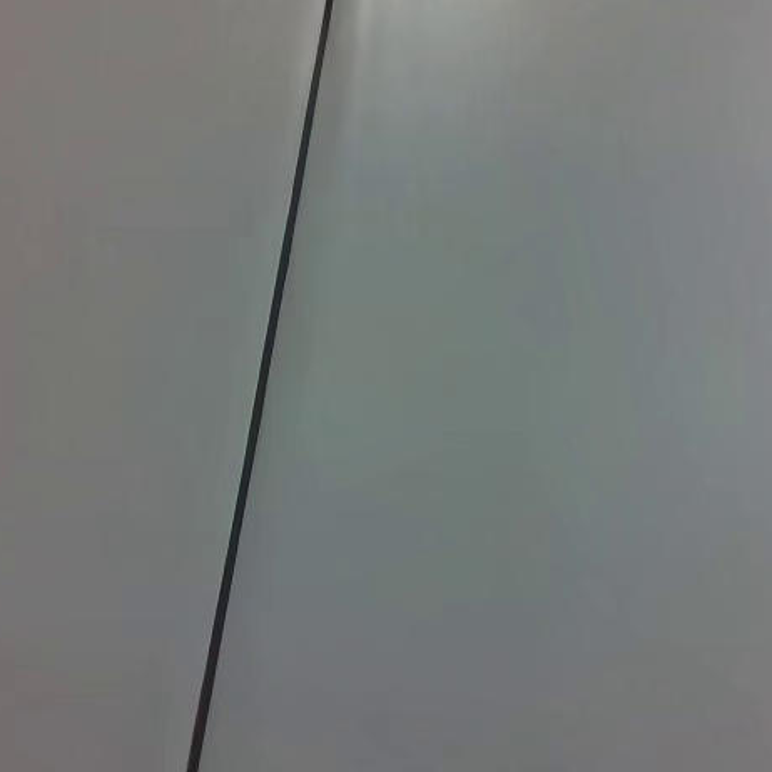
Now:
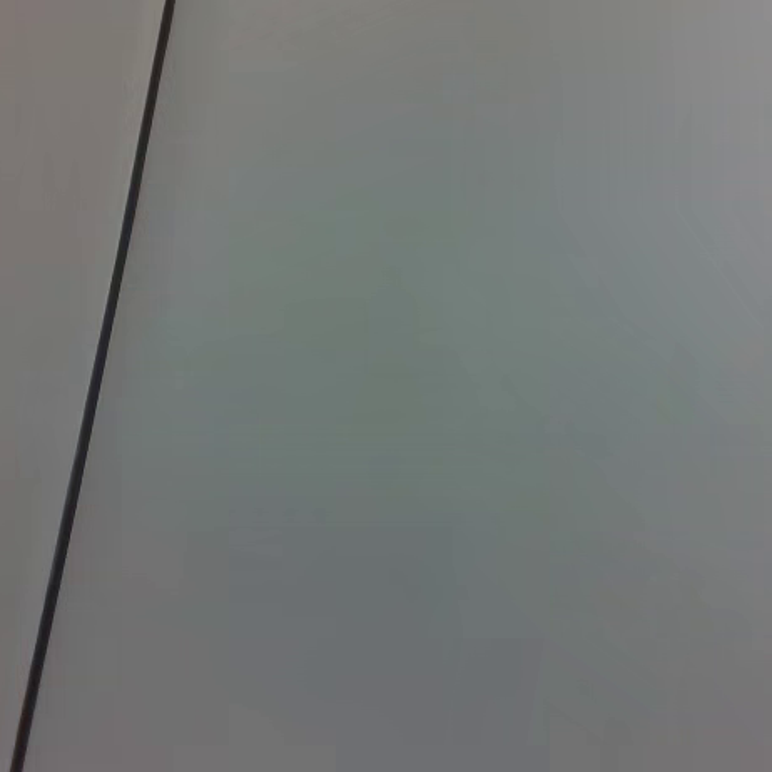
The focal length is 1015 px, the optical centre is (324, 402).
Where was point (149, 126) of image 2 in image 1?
[273, 347]
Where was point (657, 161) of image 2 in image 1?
[768, 365]
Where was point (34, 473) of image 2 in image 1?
[168, 690]
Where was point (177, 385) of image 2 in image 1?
[303, 596]
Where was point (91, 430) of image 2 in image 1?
[220, 642]
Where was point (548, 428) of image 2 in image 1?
[679, 639]
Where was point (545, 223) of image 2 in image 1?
[659, 428]
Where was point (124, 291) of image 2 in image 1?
[251, 504]
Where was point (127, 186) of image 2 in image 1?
[253, 403]
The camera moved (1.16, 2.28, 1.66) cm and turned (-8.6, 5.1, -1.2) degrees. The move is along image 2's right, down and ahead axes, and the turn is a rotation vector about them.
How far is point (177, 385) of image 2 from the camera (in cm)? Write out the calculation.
Same point in image 1: (303, 596)
Lens distortion: small
With the camera's turn undone = (303, 596) rotated by (8.6, -5.1, 1.2) degrees = (211, 441)
Disparity in y = 441 − 385 = 56 px
Pixels from centre = 441 − 402 = 39 px
Depth = (focal length × move down − pixels from centre × move ahead) / disparity = (1015 × 2.28 − 39 × 1.66) / 56 = (2314.2 − 64.74) / 56 = 2249.46 / 56 = 40.2 cm
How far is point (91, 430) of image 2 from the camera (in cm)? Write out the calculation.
Same point in image 1: (220, 642)
Lens distortion: small
With the camera's turn undone = (220, 642) rotated by (8.6, -5.1, 1.2) degrees = (128, 484)
Disparity in y = 484 − 430 = 54 px
Pixels from centre = 484 − 402 = 82 px
Depth = (focal length × move down − pixels from centre × move ahead) / disparity = (1015 × 2.28 − 82 × 1.66) / 54 = (2314.2 − 136.12) / 54 = 2178.08 / 54 = 40.3 cm
